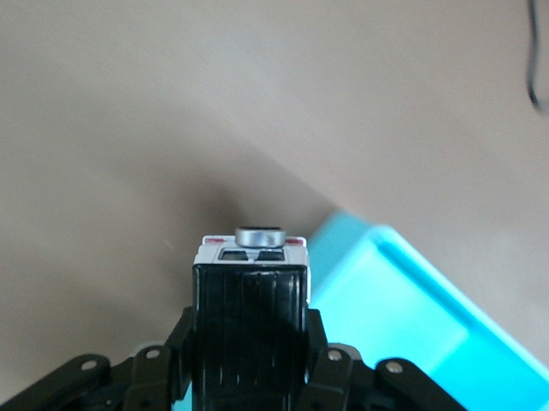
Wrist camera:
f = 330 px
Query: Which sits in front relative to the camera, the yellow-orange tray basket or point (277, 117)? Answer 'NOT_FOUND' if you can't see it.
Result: NOT_FOUND
Query: jeep visible? Reply YES or NO.
Result: YES
